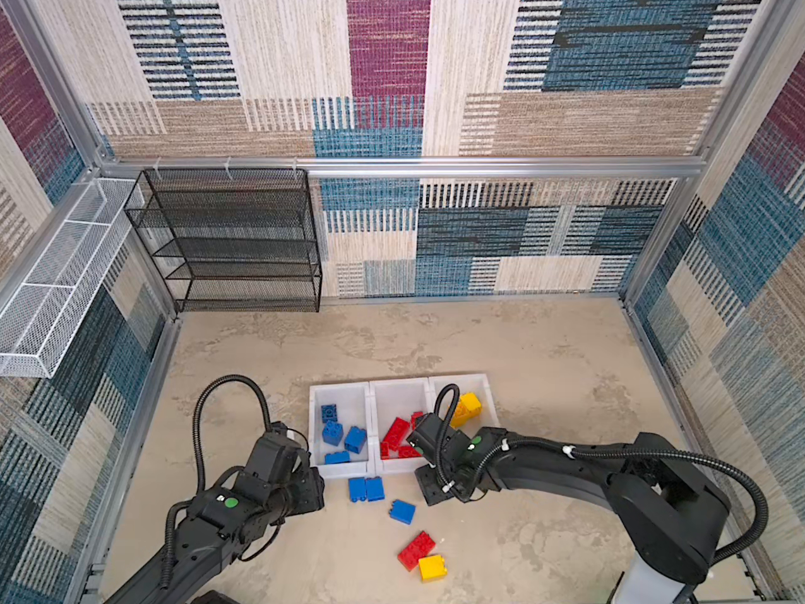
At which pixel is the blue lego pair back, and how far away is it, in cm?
(369, 489), 90.3 cm
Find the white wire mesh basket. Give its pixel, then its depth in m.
(41, 320), 0.737 m
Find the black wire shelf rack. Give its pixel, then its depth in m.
(222, 239), 1.114 m
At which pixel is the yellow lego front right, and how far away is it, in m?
(433, 567), 0.806 m
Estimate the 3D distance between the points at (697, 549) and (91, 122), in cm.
113.0
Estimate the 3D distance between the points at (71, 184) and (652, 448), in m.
1.027
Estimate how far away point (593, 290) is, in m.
1.263
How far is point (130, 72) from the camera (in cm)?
82.6
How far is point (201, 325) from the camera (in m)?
1.193
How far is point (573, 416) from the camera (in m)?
1.012
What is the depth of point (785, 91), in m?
0.779
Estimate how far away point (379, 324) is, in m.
1.185
